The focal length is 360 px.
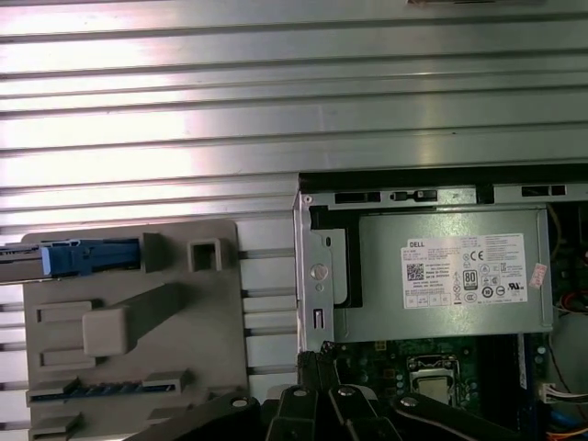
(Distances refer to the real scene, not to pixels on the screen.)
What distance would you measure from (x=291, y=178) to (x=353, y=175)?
17.3 cm

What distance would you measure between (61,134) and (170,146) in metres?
0.116

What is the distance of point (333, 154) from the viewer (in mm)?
381

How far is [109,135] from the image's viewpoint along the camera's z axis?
1.238ft

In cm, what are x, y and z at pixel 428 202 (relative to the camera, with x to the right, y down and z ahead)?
(7.9, -1.3, 21.2)

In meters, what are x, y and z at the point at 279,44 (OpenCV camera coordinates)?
(-0.015, -0.191, 0.383)

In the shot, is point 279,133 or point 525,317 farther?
point 279,133

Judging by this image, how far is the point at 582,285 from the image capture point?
1.089 feet

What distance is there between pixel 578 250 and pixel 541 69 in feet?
0.661

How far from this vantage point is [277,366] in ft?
1.220

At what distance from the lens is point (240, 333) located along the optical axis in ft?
1.208

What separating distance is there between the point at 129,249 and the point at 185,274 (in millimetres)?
71

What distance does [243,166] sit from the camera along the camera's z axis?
1.244ft

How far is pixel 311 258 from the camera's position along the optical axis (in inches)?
8.12

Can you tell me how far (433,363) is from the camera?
355 millimetres

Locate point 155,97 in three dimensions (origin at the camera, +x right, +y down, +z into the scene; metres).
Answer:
(-0.145, -0.133, 0.380)

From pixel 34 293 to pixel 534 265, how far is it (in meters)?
0.436

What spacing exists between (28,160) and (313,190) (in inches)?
13.22

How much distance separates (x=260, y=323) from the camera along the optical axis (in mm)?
373

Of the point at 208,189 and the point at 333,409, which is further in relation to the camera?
the point at 208,189

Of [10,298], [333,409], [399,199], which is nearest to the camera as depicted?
[333,409]

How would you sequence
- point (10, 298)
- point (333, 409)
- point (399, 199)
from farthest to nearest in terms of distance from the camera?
point (10, 298) → point (399, 199) → point (333, 409)

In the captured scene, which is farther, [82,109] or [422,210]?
[82,109]
